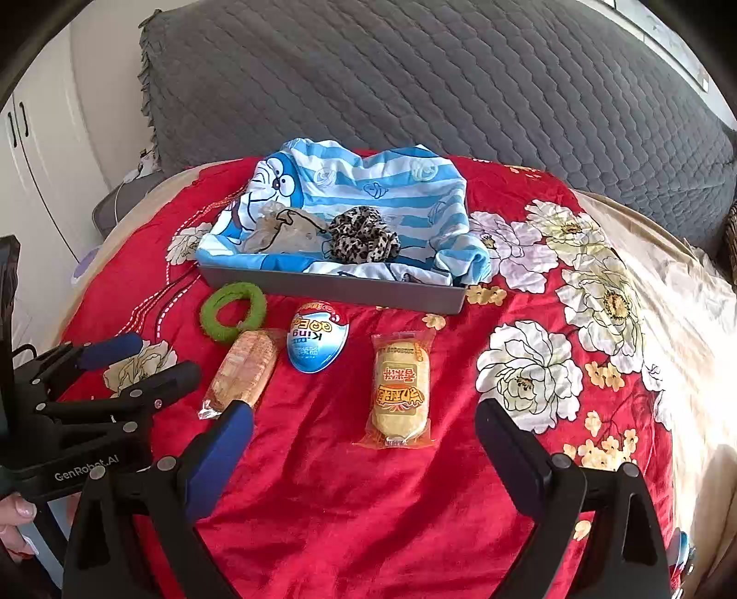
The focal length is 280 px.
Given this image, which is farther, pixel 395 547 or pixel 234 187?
pixel 234 187

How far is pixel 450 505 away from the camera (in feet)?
0.525

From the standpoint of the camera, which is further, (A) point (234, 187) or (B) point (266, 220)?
(A) point (234, 187)

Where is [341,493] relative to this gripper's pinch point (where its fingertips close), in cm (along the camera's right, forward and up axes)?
(-1.9, 4.4, -8.4)

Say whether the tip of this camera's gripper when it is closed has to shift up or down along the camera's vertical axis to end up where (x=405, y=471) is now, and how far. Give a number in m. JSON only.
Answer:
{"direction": "down", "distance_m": 0.069}

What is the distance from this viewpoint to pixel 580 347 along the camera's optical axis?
0.711 feet

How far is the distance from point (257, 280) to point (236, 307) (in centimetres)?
4.0

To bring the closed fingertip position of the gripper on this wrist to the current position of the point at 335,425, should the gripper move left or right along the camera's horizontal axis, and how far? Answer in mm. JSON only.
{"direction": "left", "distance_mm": 26}

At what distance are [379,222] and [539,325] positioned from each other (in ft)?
0.659

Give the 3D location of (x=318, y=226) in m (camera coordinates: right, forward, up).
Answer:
(-0.056, 0.311, 0.110)

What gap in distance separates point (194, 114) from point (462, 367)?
84.7 cm

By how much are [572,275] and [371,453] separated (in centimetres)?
29.8

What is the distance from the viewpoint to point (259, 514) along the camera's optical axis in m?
0.165

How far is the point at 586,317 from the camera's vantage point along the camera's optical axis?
0.771ft

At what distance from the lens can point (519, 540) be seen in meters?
0.133

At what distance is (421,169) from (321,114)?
1.208ft

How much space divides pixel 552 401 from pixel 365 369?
162 mm

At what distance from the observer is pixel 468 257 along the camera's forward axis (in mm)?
218

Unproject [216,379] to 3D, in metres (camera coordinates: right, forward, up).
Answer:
(-0.127, 0.212, -0.049)

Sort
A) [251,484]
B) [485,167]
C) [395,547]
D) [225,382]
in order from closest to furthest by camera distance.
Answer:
[395,547] → [251,484] → [225,382] → [485,167]

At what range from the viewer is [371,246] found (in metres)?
0.270

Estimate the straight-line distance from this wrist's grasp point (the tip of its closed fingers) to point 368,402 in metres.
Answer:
0.090

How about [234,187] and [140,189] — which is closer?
[234,187]

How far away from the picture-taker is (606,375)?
196mm

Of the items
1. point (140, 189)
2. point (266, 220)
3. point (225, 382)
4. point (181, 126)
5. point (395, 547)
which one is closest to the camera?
point (395, 547)

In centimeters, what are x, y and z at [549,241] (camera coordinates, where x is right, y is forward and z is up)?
(24.3, 31.1, 10.7)

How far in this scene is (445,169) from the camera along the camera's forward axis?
0.334m
